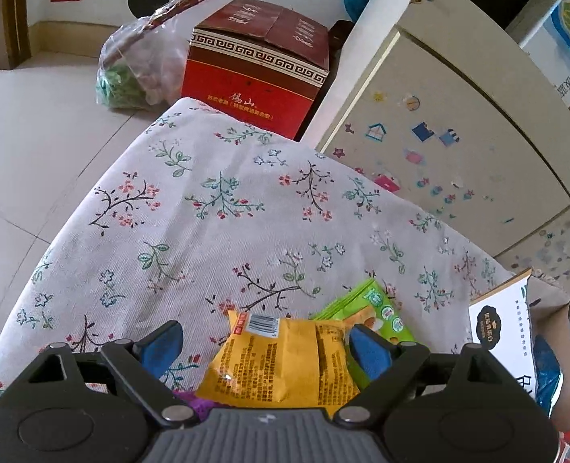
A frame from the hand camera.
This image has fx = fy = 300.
Depth-wise, which is further back, pixel (175,178) or the red box located at (257,69)? the red box located at (257,69)
Is it the stickered cabinet located at (458,141) or pixel (343,15) that's farther from the camera? pixel (343,15)
Where along the depth axis is the floral tablecloth located at (217,222), counting from the camera? Round it. roughly 8 in
